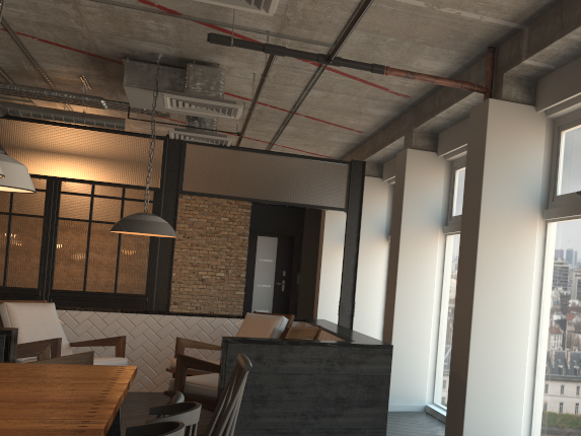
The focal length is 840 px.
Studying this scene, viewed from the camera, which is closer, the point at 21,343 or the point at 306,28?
the point at 306,28

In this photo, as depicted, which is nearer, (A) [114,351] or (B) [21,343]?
(B) [21,343]

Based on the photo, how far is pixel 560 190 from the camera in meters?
6.01

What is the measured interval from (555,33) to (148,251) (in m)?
7.34

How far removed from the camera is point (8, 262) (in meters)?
11.5

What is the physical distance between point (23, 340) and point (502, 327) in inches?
175

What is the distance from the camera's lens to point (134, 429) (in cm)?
348

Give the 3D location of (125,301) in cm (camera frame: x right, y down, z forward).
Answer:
(-183, 103, 1155)

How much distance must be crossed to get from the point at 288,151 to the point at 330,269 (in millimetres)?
2113

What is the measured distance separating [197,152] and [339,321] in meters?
2.46

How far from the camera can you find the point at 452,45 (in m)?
6.46

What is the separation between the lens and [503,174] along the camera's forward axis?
607 cm

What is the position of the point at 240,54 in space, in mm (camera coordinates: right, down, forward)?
(-359, -1350, 7837)

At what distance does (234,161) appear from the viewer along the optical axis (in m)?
10.7

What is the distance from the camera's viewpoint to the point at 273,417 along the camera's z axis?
6.42m

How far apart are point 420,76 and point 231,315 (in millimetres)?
4453

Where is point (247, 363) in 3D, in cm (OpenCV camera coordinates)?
(-12, 42, 267)

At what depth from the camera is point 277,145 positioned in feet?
42.3

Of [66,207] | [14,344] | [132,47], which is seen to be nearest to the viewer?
[14,344]

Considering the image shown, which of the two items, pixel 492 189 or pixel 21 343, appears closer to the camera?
pixel 492 189

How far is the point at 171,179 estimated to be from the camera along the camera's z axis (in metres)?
10.6

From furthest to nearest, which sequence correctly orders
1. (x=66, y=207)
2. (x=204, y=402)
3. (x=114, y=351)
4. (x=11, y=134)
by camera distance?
(x=66, y=207)
(x=11, y=134)
(x=114, y=351)
(x=204, y=402)

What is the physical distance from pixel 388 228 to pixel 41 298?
399 centimetres
